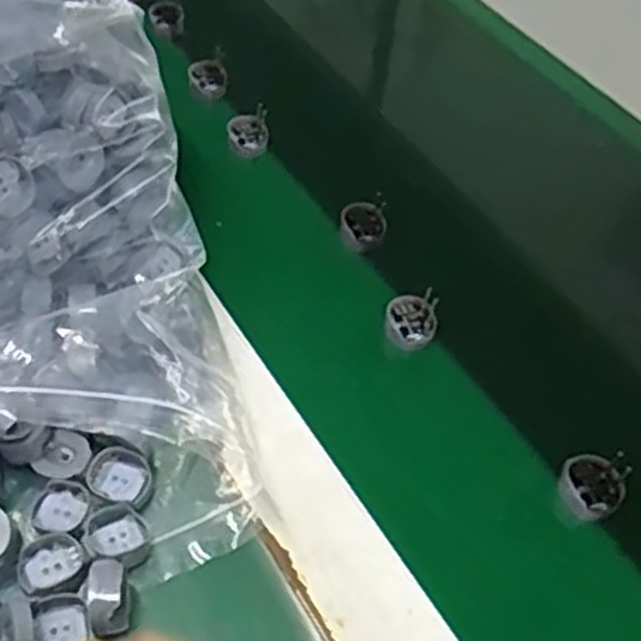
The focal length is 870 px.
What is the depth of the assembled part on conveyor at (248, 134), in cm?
56.7
